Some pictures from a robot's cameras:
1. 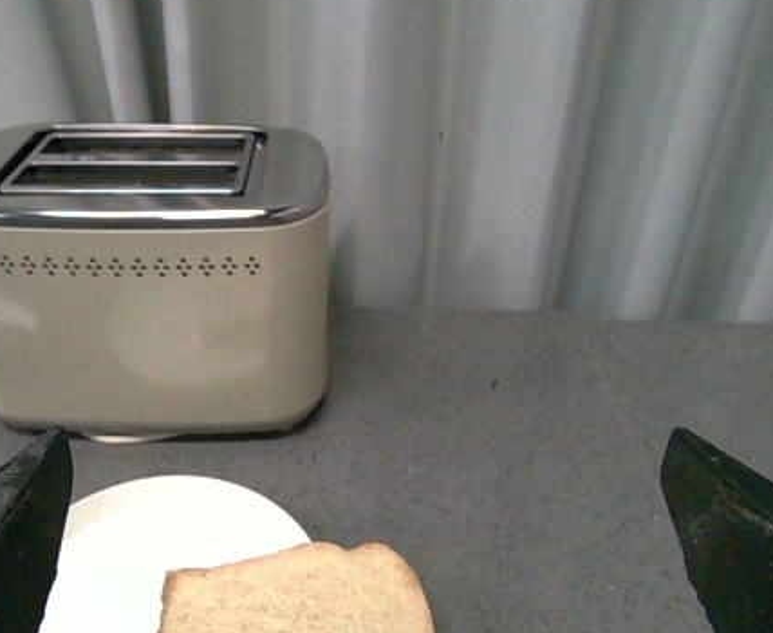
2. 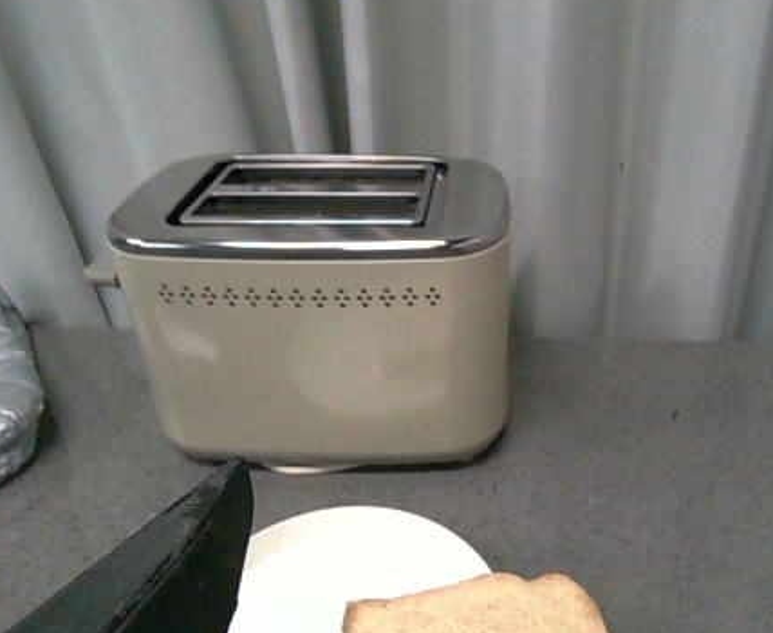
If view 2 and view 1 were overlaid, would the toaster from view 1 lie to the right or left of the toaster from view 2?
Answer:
left
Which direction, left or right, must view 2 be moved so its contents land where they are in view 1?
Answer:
left
